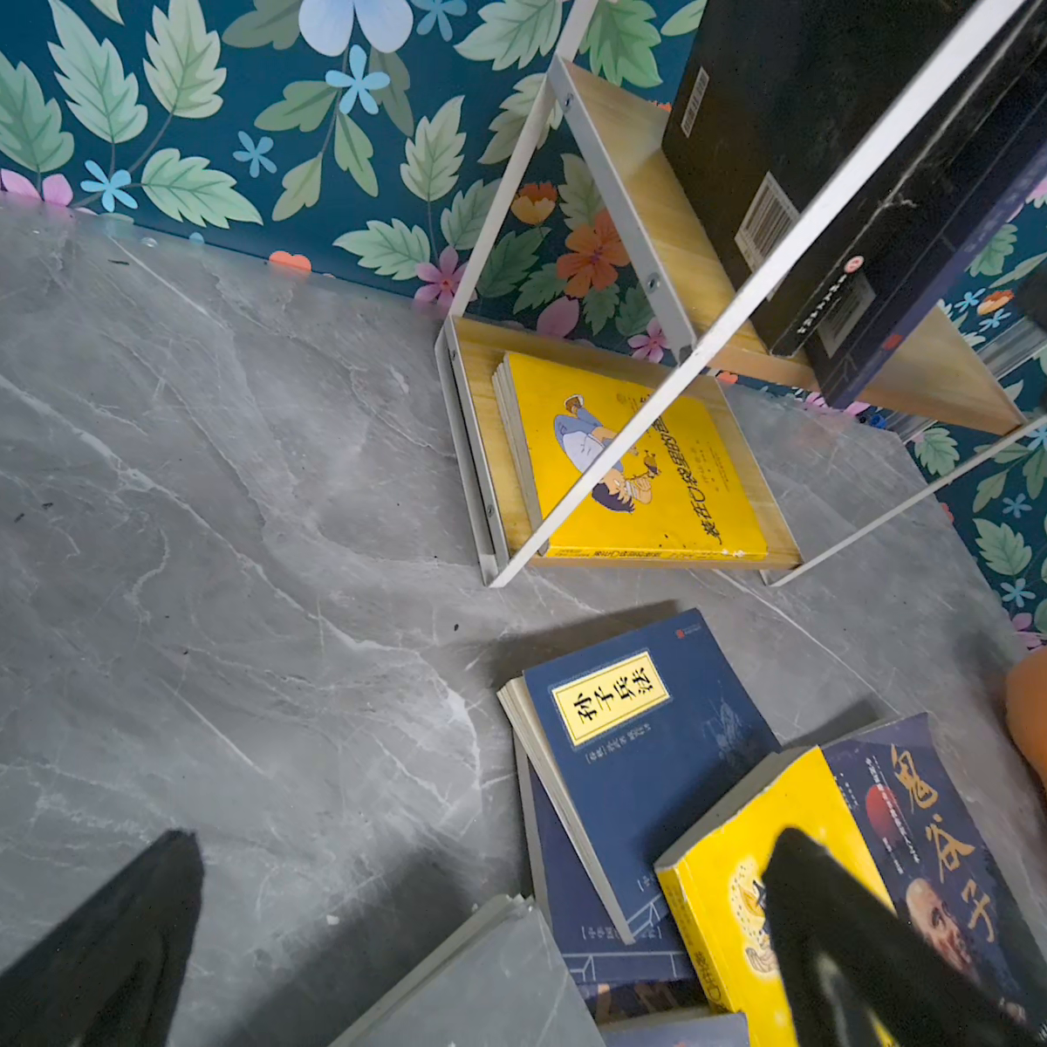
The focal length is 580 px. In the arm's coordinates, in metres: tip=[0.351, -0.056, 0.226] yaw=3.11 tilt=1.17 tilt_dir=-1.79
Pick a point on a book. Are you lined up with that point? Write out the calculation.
Book: pixel (635, 717)
Spot straight below the gripper: (274, 962)
Offset right in the image ≈ 0.180 m
Offset up in the image ≈ 0.115 m
Image right, in the arm's axes = (cos(yaw), sin(yaw)) = (cos(3.11), sin(3.11)) = (-1.000, 0.032)
Image up, in the arm's axes = (-sin(yaw), cos(yaw)) = (-0.032, -1.000)
Move = offset right * image right + offset up * image up = 0.180 * (-1.000, 0.032) + 0.115 * (-0.032, -1.000) = (-0.184, -0.109) m
Target = tip + move = (0.351, -0.056) + (-0.184, -0.109) = (0.167, -0.165) m
Length of the move = sqrt((-0.184)^2 + (-0.109)^2) = 0.214 m
Lined up (within 0.02 m)? 0.214 >= 0.02, so no
